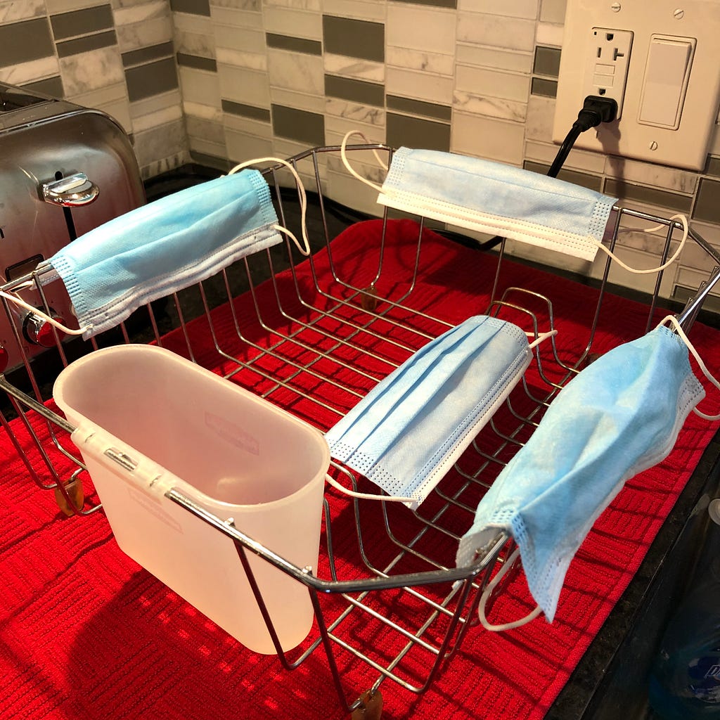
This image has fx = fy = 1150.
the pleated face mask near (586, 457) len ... 17.8 centimetres
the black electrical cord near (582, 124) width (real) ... 0.7 centimetres
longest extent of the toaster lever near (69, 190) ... 3.9 centimetres
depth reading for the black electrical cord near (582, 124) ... 81.5 centimetres
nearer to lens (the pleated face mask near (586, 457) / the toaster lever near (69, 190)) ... the pleated face mask
